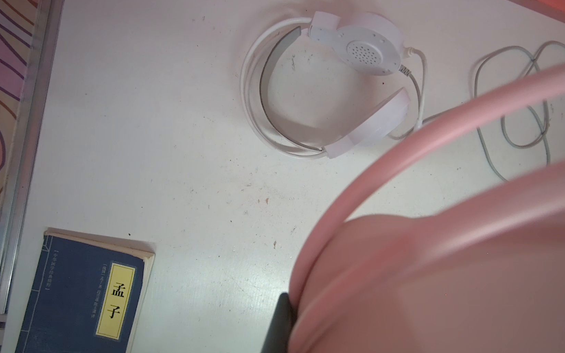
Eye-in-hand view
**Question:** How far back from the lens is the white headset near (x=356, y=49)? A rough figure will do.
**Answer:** Somewhere near 309 millimeters.

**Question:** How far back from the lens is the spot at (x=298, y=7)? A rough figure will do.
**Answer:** Somewhere near 352 millimeters.

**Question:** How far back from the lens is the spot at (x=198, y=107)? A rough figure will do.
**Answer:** Somewhere near 338 millimeters.

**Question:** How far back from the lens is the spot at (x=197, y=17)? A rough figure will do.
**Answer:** Somewhere near 336 millimeters.

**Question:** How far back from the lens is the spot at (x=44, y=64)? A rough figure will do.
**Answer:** Somewhere near 322 millimeters.

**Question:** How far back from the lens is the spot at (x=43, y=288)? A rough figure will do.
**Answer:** Somewhere near 312 millimeters.

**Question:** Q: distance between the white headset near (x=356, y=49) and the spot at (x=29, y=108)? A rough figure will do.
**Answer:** approx 437 millimeters

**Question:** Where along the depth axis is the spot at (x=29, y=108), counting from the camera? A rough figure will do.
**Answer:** Depth: 320 millimeters.

